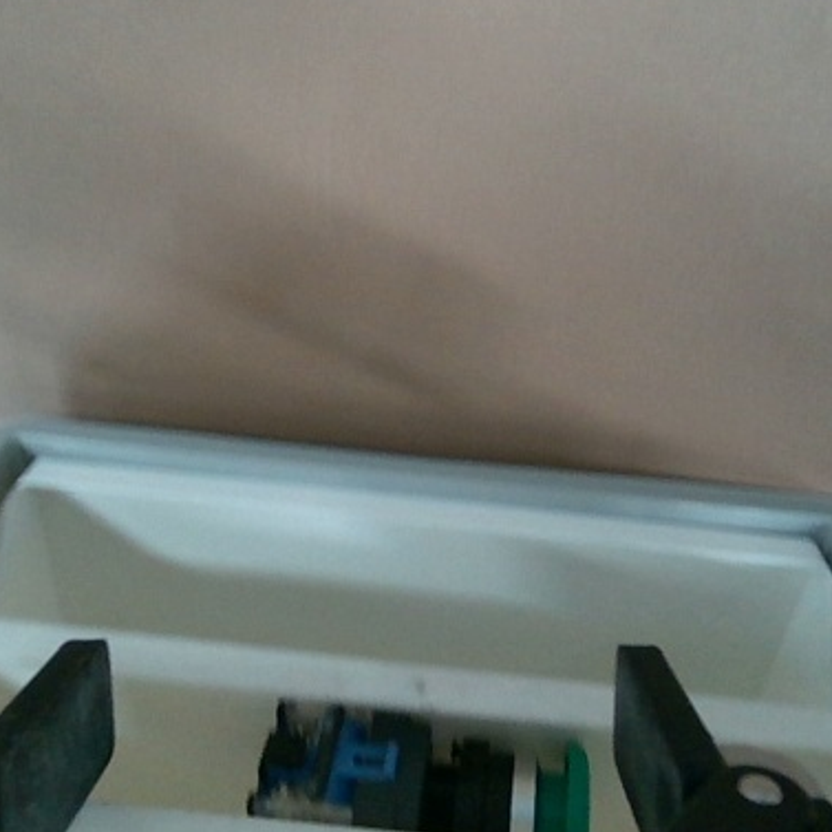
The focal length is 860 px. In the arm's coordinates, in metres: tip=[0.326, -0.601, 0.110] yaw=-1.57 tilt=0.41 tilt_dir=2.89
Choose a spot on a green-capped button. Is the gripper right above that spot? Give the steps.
Green-capped button: pixel (433, 782)
Spot straight below the gripper: (423, 392)
Gap right in the picture: about 0.012 m
Gap up in the picture: about -0.045 m
Picture right, in the arm's axes = (cos(yaw), sin(yaw)) = (cos(-1.57), sin(-1.57)) = (0.001, -1.000)
Picture up, in the arm's axes = (-sin(yaw), cos(yaw)) = (1.000, 0.001)
Move = gap right * picture right + gap up * picture up = 0.012 * (0.001, -1.000) + (-0.045) * (1.000, 0.001) = (-0.045, -0.012) m
Target = tip + move = (0.326, -0.601) + (-0.045, -0.012) = (0.281, -0.613) m
Length of the move = sqrt((-0.045)^2 + (-0.012)^2) = 0.047 m
Lined up (within 0.02 m)? 0.047 >= 0.02, so no
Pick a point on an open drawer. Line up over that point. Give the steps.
Open drawer: pixel (411, 473)
Spot straight below the gripper: (423, 392)
Gap right in the picture: about -0.002 m
Gap up in the picture: about -0.022 m
Picture right, in the arm's axes = (cos(yaw), sin(yaw)) = (cos(-1.57), sin(-1.57)) = (0.001, -1.000)
Picture up, in the arm's axes = (-sin(yaw), cos(yaw)) = (1.000, 0.001)
Move = gap right * picture right + gap up * picture up = -0.002 * (0.001, -1.000) + (-0.022) * (1.000, 0.001) = (-0.022, 0.002) m
Target = tip + move = (0.326, -0.601) + (-0.022, 0.002) = (0.304, -0.599) m
Length of the move = sqrt((-0.022)^2 + 0.002^2) = 0.022 m
Lined up to begin with (within 0.02 m)? 0.022 >= 0.02, so no
